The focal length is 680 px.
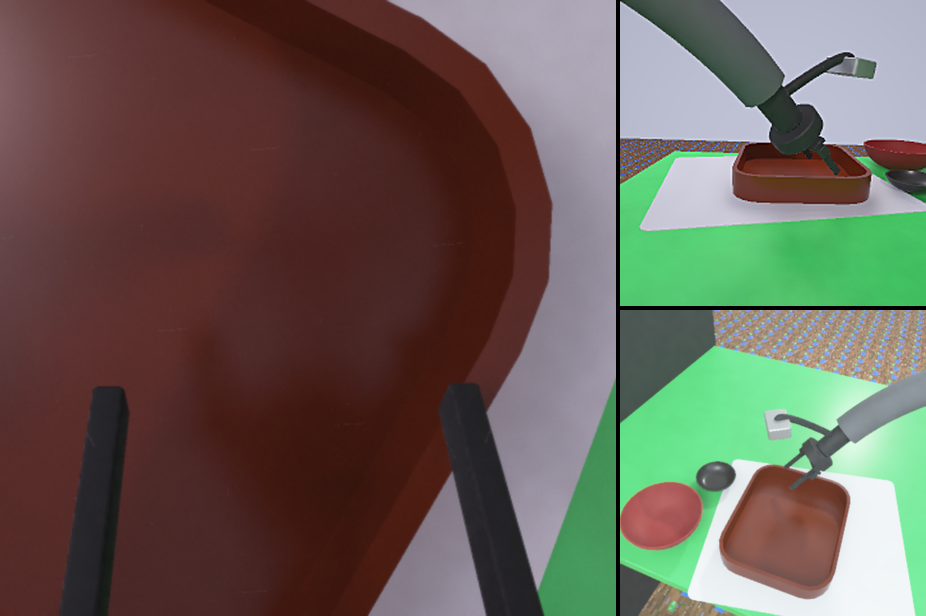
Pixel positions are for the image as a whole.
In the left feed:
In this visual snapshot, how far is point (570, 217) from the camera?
176 mm

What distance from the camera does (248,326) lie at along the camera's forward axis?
175 millimetres

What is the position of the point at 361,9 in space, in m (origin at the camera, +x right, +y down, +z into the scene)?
(0.010, -0.058, 0.133)

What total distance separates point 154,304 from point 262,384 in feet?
0.115

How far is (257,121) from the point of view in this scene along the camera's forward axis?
0.171 metres

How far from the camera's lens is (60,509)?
0.180 metres

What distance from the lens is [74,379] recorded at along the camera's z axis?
0.580 feet

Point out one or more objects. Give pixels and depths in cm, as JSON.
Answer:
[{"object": "tray", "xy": [75, 257], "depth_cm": 17.4}]

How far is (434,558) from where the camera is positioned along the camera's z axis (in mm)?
184

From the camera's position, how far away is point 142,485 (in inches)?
7.06

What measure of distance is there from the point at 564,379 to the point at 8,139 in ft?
0.511

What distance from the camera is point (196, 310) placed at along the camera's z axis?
0.574ft

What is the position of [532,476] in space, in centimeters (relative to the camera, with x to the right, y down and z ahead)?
(5.7, 4.4, 18.1)
